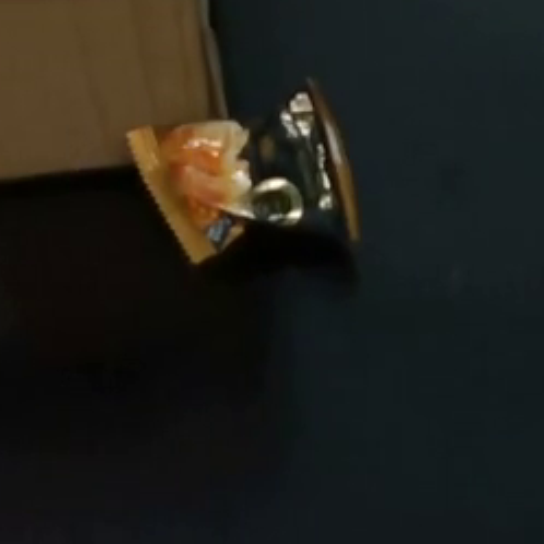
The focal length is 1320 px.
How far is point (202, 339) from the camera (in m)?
0.43
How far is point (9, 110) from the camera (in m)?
0.47
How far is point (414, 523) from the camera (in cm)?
37.7
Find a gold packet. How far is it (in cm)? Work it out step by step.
Position in the image: (223, 178)
Opposite edges: (160, 209), (345, 158)
Size in the image = √((345 - 160)² + (209 - 158)²) = 192 px
True size ≈ 7.0 cm
Depth = focal length × true size / size in the image = 1320 × 7.0 / 192 = 48.1 cm
